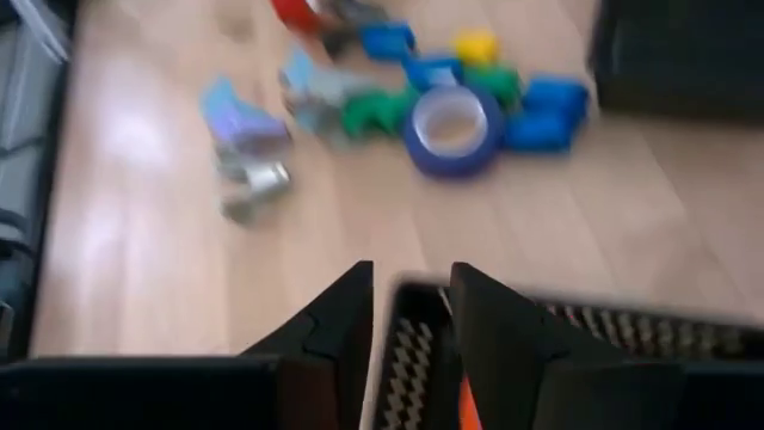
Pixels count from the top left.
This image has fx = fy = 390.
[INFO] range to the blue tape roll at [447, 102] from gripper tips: 16.8 cm.
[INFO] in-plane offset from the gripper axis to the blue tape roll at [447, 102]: Right by 3.1 cm, then up by 3.6 cm.
